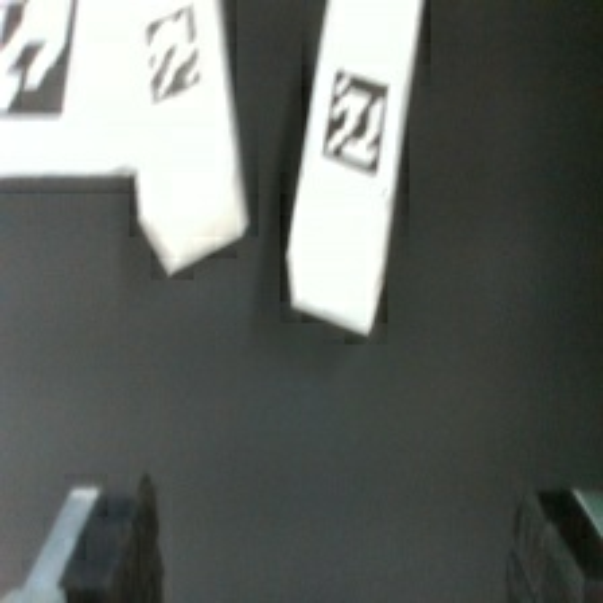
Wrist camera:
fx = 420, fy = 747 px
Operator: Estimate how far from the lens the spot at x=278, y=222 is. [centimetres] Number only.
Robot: 16.9
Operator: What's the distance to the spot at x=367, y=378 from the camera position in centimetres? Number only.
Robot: 15.7
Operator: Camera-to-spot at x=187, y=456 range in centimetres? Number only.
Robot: 15.3
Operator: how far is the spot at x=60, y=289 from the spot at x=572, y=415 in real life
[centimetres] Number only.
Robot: 19.3
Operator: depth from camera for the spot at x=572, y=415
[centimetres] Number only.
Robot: 15.3
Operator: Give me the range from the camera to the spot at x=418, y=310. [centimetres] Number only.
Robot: 16.2
